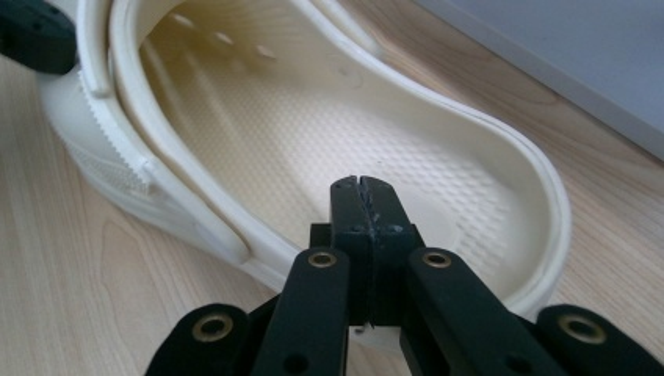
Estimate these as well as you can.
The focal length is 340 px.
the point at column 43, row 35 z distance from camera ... 13.0 centimeters.
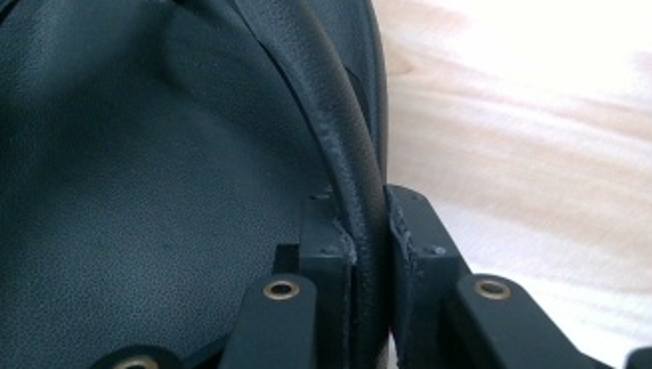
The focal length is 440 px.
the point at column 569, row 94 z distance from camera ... 19.2 centimeters.
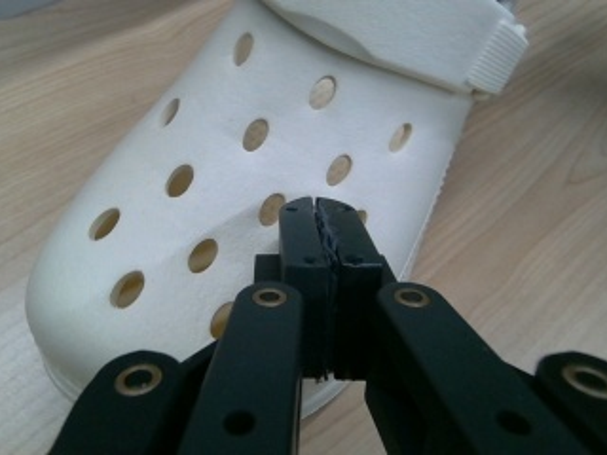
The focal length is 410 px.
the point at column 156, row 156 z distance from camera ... 13.7 centimeters.
